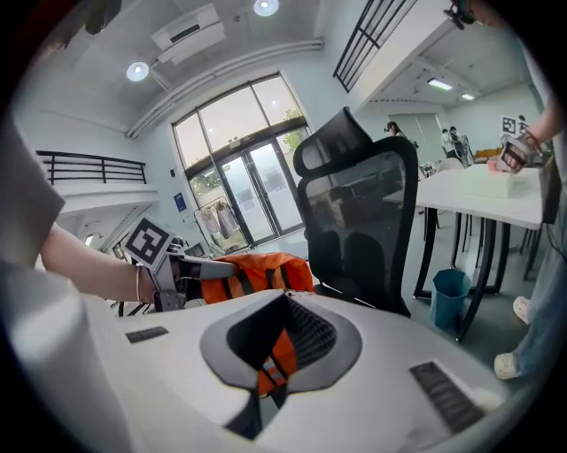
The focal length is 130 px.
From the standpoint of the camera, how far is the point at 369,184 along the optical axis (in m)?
0.359

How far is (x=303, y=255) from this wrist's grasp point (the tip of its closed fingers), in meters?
1.067

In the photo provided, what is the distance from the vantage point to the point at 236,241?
3355 mm

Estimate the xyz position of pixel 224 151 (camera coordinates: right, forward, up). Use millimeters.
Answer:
(-1486, 2913, 1786)

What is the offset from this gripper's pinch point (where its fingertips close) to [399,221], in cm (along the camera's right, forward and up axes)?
(31.0, 18.6, 5.9)

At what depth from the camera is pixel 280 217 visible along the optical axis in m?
3.339

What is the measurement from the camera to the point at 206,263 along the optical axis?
8.04 inches

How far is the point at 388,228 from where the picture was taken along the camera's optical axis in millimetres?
322

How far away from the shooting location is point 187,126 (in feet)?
9.186

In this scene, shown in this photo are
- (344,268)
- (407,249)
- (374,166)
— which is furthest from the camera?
(344,268)

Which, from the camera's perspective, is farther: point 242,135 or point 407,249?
point 242,135

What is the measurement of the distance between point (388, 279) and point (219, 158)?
3731 millimetres

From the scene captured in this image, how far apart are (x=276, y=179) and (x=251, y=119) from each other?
5.622ft

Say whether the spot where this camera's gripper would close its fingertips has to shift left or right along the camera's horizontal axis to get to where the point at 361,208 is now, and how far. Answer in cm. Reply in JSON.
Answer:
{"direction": "right", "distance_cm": 25.5}

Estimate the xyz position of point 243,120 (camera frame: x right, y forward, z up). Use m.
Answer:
(-1.060, 2.838, 2.634)

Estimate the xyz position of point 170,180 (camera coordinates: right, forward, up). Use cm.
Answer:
(-301.3, 281.5, 113.7)

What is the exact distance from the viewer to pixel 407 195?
26.4cm

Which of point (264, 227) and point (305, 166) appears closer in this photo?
point (305, 166)

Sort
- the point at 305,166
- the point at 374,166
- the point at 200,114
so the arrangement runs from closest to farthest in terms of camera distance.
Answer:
the point at 374,166 → the point at 305,166 → the point at 200,114

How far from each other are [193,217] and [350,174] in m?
3.602

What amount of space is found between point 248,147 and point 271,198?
1381 mm

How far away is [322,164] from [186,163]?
4.041 metres

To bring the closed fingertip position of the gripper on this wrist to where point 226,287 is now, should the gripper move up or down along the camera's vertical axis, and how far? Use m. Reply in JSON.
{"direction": "down", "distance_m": 0.069}

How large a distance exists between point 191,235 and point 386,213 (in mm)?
3882

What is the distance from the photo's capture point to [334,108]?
2489mm

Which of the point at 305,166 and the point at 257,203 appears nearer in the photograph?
the point at 305,166

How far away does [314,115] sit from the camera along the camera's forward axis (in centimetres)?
255.9
